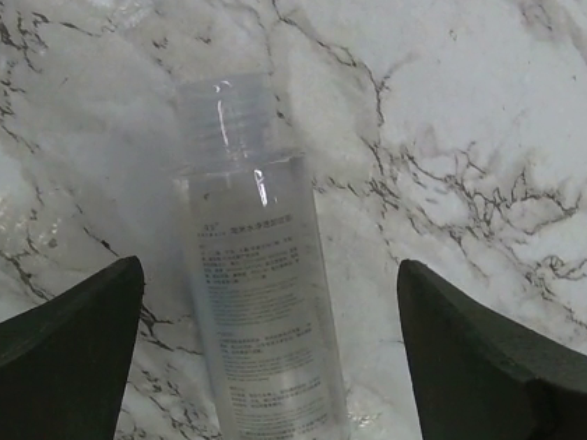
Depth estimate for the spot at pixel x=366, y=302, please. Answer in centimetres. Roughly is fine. 20 cm
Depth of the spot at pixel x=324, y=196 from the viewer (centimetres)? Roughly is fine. 19 cm
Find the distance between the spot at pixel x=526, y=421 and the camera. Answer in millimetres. 70 mm
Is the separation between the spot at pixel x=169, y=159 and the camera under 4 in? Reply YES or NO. NO
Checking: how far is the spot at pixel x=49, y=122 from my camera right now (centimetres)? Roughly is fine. 16 cm
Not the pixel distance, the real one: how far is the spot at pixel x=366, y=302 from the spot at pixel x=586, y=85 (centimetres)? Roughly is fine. 12 cm
